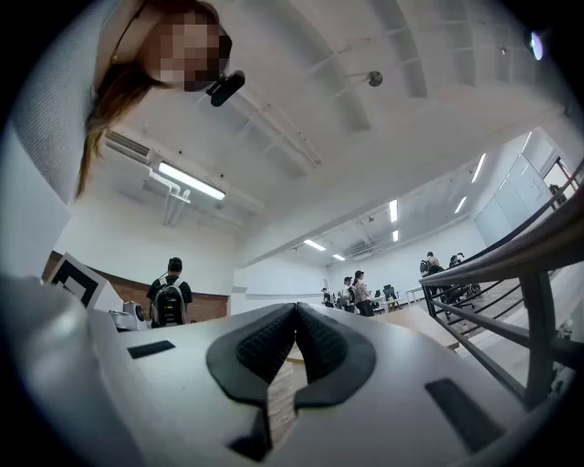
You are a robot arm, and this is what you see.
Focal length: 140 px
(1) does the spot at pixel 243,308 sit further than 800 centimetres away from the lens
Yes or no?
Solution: No.
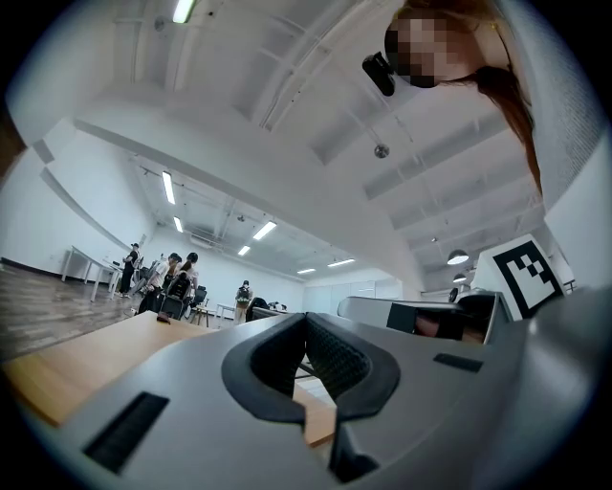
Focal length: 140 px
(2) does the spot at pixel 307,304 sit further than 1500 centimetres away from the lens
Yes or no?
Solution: No.
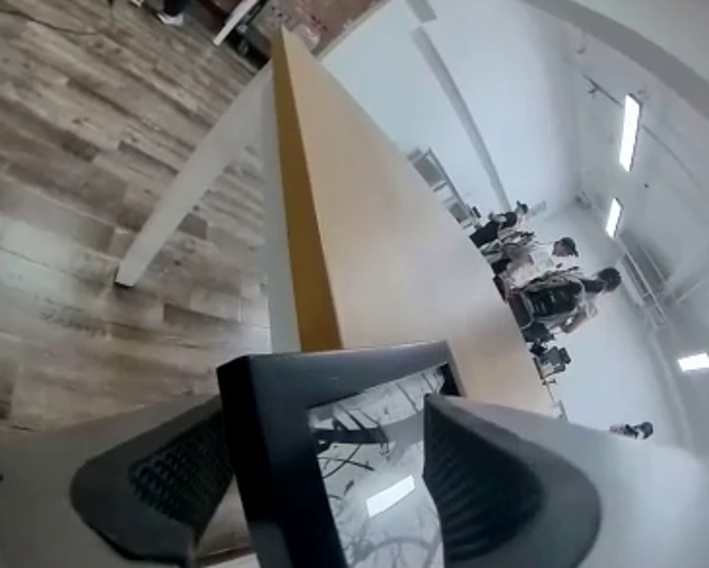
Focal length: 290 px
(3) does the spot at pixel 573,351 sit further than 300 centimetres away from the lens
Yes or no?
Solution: Yes.
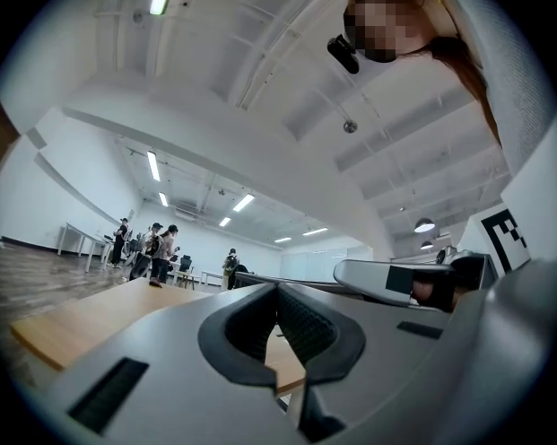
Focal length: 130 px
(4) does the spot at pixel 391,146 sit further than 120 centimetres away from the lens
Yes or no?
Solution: Yes.
